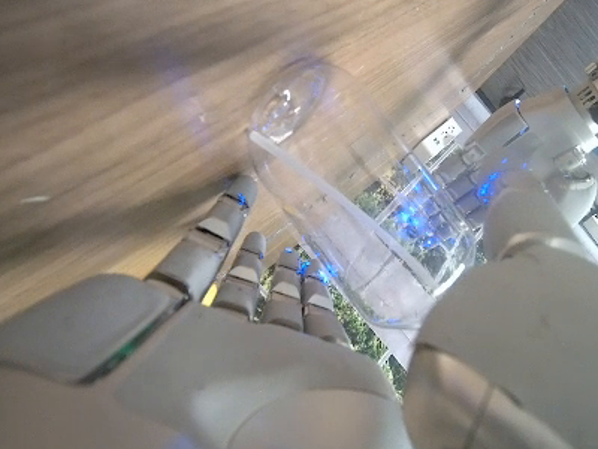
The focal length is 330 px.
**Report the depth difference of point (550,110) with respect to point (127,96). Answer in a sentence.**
The distance from the camera to point (550,110) exceeds that to point (127,96) by 18.2 cm.

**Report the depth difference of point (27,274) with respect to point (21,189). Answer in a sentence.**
The distance from the camera to point (27,274) exceeds that to point (21,189) by 3.2 cm.

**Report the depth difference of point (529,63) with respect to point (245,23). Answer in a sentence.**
The distance from the camera to point (529,63) exceeds that to point (245,23) by 145.0 cm.

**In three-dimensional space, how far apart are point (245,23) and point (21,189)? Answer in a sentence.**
The estimated distance from point (21,189) to point (245,23) is 7.3 cm.

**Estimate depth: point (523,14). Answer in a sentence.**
Point (523,14) has a depth from the camera of 39.2 cm.

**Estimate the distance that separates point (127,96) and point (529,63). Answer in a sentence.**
Taking depth into account, point (127,96) and point (529,63) are 199.6 cm apart.

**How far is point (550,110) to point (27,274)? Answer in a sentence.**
The distance of point (550,110) from point (27,274) is about 36.9 cm.

